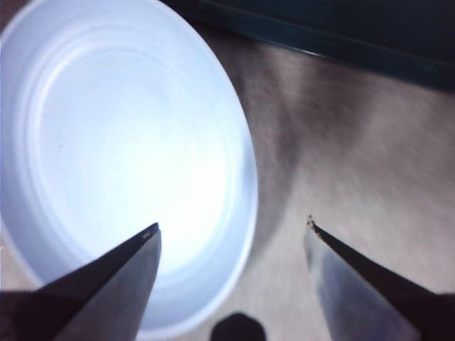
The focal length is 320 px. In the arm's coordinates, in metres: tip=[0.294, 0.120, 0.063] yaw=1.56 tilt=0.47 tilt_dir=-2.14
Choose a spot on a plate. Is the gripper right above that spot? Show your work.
Plate: at (125, 134)
Going straight down, the gripper lands at: (273, 213)
Gap right in the image ≈ -0.096 m
Gap up in the image ≈ 0.039 m
Image right, in the arm's axes = (cos(yaw), sin(yaw)) = (cos(1.56), sin(1.56)) = (0.011, 1.000)
Image up, in the arm's axes = (-sin(yaw), cos(yaw)) = (-1.000, 0.011)
Move = gap right × image right + gap up × image up = -0.096 × (0.011, 1.000) + 0.039 × (-1.000, 0.011) = (-0.040, -0.096) m
Goal = tip + move = (0.294, 0.120) + (-0.040, -0.096) = (0.254, 0.024) m
Distance to move = √((-0.040)² + (-0.096)²) = 0.104 m
Lined up (within 0.02 m)? 0.104 ≥ 0.02, so no
